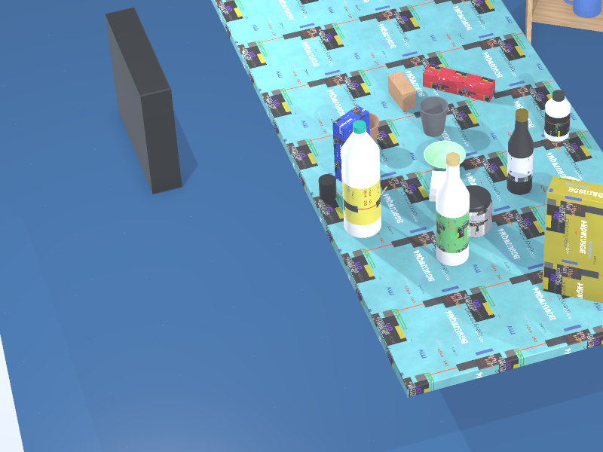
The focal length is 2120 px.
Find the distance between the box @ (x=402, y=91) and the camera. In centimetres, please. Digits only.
528
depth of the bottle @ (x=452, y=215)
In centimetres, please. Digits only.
479
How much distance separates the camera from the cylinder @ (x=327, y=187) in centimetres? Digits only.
505
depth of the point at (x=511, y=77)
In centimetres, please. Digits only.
539
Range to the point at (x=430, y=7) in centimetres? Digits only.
562
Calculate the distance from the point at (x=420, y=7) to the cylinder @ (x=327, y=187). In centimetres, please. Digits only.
80
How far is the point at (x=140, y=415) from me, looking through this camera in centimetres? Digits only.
568
